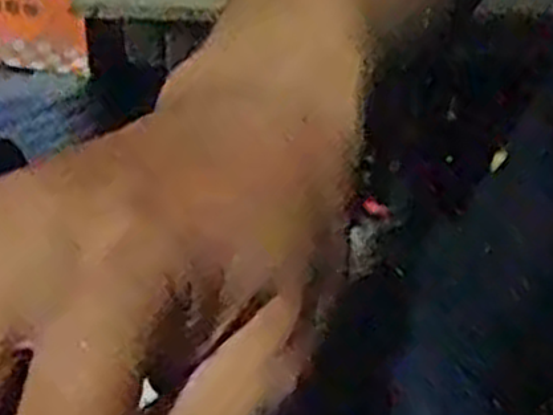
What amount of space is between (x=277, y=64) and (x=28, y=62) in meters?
0.625

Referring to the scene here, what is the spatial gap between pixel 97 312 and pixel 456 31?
8.99 inches

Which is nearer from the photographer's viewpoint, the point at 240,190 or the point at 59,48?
the point at 240,190

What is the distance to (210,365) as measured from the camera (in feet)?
0.714

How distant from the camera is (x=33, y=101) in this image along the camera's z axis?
2.805 ft

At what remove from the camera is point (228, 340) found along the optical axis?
21.9 centimetres

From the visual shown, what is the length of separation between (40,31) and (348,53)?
0.598 m

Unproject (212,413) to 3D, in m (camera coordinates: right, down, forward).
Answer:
(-0.013, 0.042, 0.213)

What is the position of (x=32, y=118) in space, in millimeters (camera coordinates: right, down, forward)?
(-200, -73, 857)

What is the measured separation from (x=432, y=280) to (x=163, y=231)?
18.3 cm

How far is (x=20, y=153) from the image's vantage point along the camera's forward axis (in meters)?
0.869

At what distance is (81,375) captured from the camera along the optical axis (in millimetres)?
195

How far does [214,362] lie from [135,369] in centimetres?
2.4

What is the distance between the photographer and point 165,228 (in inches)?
8.06

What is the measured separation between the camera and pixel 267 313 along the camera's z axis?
0.222 m

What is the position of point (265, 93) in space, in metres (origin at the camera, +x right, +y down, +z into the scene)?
(-0.003, -0.028, 0.264)

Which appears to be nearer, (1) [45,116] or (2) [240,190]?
(2) [240,190]

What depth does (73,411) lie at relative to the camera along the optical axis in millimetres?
192

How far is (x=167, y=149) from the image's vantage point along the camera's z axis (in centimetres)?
23.3

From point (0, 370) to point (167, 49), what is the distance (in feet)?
1.372
